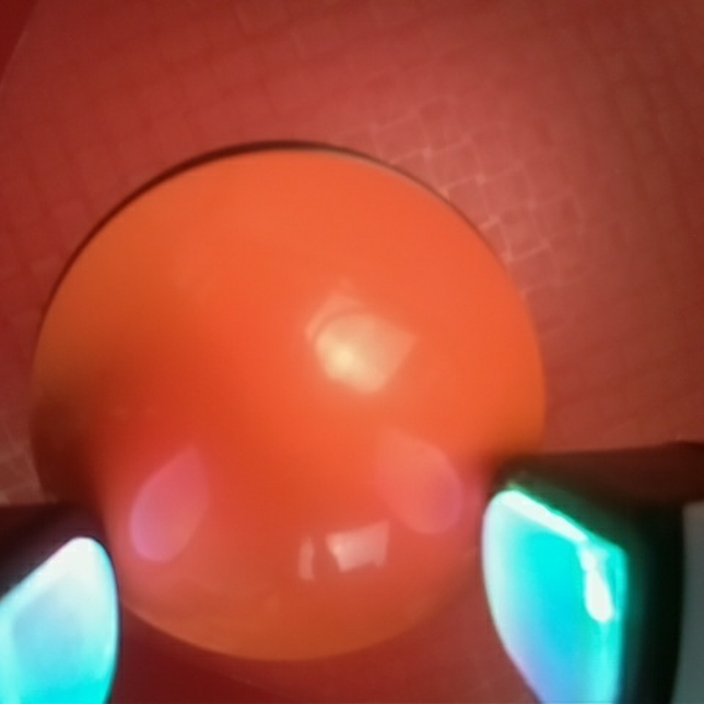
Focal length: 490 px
Could a parallel gripper set to 4 in close around the orange button? Reply YES or NO. -> YES.
